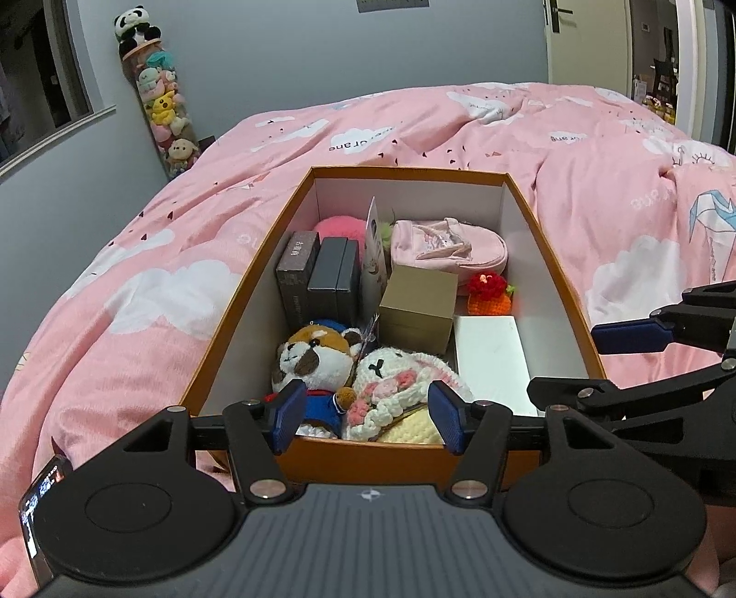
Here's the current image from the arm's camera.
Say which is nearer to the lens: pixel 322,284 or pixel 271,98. Pretty sure it's pixel 322,284.
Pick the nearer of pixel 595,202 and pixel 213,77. Pixel 595,202, I think.
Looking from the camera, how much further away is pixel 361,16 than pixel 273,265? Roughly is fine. Around 4ft, I think.
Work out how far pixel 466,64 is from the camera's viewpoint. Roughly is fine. It's 6ft away.
